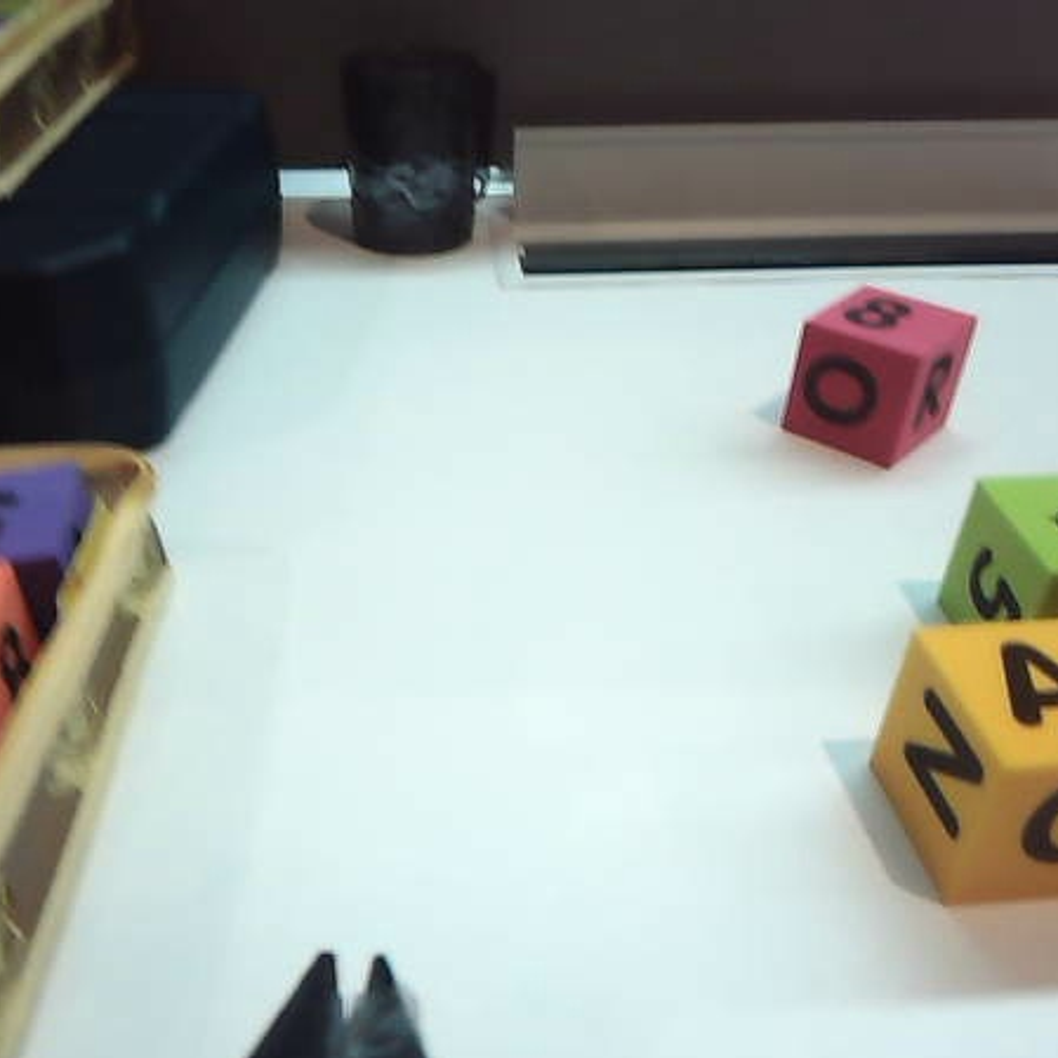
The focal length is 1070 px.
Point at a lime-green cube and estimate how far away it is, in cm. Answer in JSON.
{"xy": [1049, 543], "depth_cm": 31.0}
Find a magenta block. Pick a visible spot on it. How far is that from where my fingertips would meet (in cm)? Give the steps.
Where the fingertips would meet: at (349, 997), depth: about 9.5 cm
Magenta block: at (882, 359), depth: about 41.7 cm
Forward = object depth - fingertip depth = 41.7 - 9.5 = 32.2 cm
Right of the fingertips: about 17.6 cm
Down from the fingertips: about -11.9 cm
Distance = sqrt(forward^2 + right^2 + down^2) = sqrt(32.2^2 + 17.6^2 + (-11.9)^2) = 38.6 cm
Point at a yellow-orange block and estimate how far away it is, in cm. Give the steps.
Location: (1028, 752)
Opposite edges: (1022, 623), (1039, 894)
Apparent size = sqrt((1039 - 1022)^2 + (894 - 623)^2) = 272 px
True size: about 6.7 cm
Depth = focal length * true size / apparent size = 1070 * 6.7 / 272 = 26.4 cm
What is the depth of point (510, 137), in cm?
67.8
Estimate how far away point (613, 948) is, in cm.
25.9
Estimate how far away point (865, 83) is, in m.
0.664
